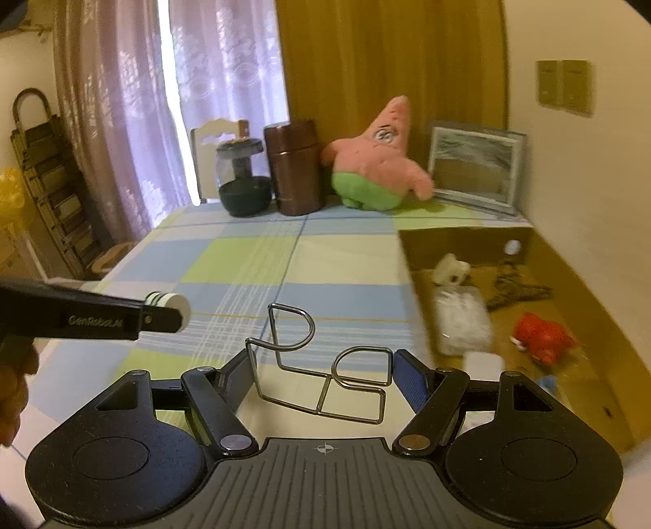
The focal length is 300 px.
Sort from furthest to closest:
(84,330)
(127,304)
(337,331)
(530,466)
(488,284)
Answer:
(488,284)
(337,331)
(127,304)
(84,330)
(530,466)

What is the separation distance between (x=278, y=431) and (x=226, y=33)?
5.371 ft

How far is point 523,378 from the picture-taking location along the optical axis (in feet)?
0.254

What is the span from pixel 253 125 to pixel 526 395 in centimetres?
161.7

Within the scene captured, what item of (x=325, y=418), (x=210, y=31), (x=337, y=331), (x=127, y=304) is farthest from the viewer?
(x=210, y=31)

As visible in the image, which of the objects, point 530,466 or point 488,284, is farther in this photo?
point 488,284

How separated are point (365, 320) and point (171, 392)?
0.946 feet

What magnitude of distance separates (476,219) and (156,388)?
596mm

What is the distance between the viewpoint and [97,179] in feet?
5.207

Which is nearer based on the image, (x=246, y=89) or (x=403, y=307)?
(x=403, y=307)

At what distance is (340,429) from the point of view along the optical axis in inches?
9.45

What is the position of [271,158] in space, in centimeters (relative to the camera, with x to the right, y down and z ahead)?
(-10.8, -24.9, 57.9)

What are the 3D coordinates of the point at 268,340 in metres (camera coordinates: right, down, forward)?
(-0.063, 0.068, 0.340)

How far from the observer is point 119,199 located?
5.487 feet

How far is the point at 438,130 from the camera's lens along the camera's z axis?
0.561m

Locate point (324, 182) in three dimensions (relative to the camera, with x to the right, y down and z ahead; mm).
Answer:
(1, -214, 640)

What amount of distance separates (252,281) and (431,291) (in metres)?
0.252

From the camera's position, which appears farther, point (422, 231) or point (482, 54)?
point (482, 54)

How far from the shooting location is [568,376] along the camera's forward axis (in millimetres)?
231

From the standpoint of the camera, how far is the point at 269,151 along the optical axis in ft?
1.882

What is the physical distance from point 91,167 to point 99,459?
2.311m

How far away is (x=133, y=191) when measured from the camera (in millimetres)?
1619

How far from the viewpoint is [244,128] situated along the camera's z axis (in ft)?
3.753
